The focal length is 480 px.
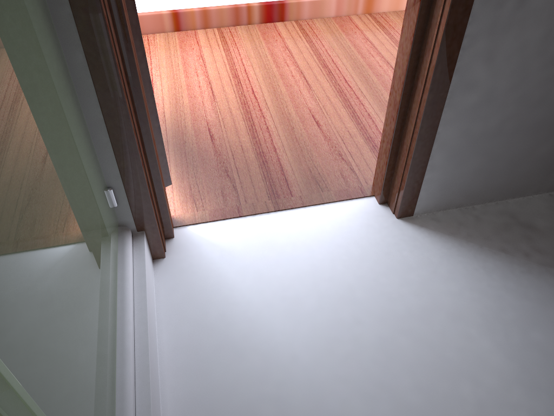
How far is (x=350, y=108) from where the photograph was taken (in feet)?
6.68

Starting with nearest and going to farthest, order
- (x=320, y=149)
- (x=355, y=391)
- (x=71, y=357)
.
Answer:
(x=71, y=357) < (x=355, y=391) < (x=320, y=149)

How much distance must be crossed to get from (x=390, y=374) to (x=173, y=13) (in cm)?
210

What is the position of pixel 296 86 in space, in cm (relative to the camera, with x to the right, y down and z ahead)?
(9, -55, 216)

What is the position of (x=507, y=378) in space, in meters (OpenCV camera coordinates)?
(0.57, 0.42, 1.18)

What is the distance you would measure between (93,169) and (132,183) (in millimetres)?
159

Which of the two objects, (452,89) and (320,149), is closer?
(452,89)

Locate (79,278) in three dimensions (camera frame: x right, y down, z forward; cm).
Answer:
(-34, 12, 83)

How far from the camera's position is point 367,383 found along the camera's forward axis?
3.84 feet

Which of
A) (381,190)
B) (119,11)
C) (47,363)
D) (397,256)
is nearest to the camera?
(47,363)

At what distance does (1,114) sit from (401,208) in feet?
3.97

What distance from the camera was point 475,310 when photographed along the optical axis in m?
1.32

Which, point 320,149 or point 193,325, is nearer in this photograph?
point 193,325

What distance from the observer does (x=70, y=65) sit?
3.26 feet

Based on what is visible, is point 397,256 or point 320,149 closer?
point 397,256

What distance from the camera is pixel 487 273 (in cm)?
141

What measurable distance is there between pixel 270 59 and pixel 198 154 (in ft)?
2.62

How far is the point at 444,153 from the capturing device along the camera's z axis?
1.42 metres

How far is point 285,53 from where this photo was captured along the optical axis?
94.2 inches

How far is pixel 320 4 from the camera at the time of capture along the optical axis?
263 centimetres

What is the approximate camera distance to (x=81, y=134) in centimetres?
102

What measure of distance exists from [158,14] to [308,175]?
54.1 inches

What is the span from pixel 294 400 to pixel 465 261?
0.67m
